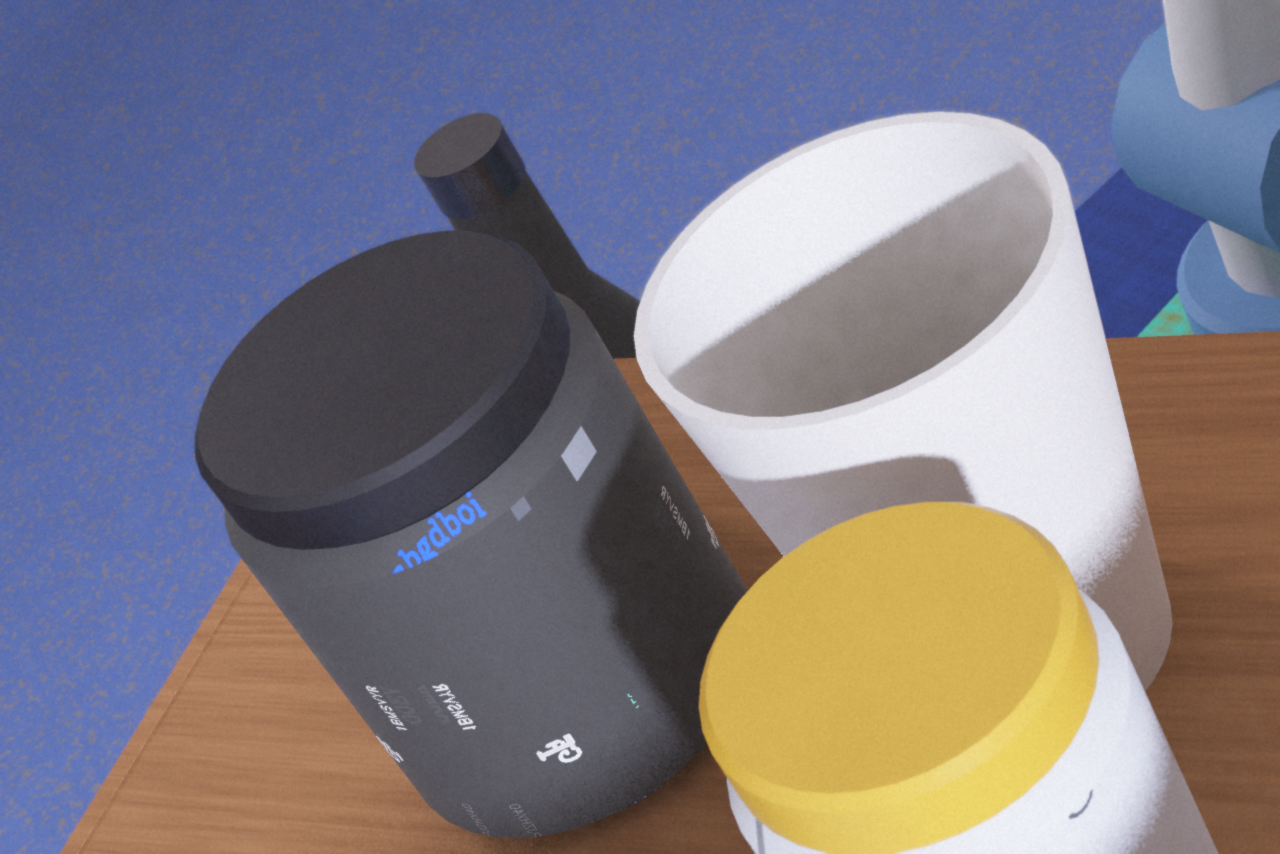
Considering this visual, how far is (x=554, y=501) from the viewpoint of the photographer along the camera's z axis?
48.5 cm

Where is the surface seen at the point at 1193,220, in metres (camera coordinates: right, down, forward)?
(0.238, -0.089, 1.074)

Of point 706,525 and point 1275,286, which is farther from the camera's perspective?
point 1275,286

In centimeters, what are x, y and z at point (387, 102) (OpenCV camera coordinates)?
(-31.5, -40.5, 311.5)

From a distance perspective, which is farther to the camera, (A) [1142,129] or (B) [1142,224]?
(B) [1142,224]

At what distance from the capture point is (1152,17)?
255.6 cm

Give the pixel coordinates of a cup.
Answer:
[880, 307]

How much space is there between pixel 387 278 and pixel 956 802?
0.658 ft

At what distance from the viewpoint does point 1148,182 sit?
3.158 feet

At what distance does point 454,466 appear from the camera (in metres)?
0.473

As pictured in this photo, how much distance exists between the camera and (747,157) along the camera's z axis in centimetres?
268.5

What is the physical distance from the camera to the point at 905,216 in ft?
1.614

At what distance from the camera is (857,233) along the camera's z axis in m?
0.495

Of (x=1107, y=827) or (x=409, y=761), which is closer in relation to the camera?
(x=1107, y=827)

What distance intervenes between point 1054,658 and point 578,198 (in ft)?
7.935

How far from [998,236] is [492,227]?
306mm

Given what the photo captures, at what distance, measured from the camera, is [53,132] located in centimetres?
345.9

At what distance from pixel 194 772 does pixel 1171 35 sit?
19.29 inches
